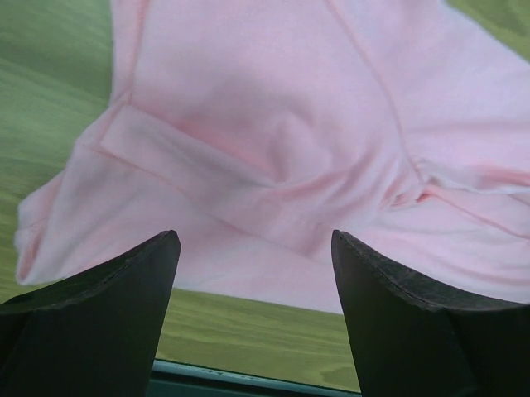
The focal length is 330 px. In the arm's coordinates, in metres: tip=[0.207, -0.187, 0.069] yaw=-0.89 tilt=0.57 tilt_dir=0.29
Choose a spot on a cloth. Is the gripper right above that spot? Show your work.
Cloth: pixel (266, 126)
Going straight down, the gripper lands at: (235, 195)
Offset right in the image ≈ 0.020 m
Offset up in the image ≈ 0.043 m
Image right, in the arm's axes = (cos(yaw), sin(yaw)) = (cos(-0.89), sin(-0.89)) = (0.629, -0.777)
Image up, in the arm's axes = (-sin(yaw), cos(yaw)) = (0.777, 0.629)
Move = offset right · image right + offset up · image up = 0.020 · (0.629, -0.777) + 0.043 · (0.777, 0.629) = (0.046, 0.012) m
Target = tip + move = (0.207, -0.187) + (0.046, 0.012) = (0.253, -0.175) m
Distance to move = √(0.046² + 0.012²) = 0.048 m
Lined up (within 0.02 m)? 0.048 ≥ 0.02, so no
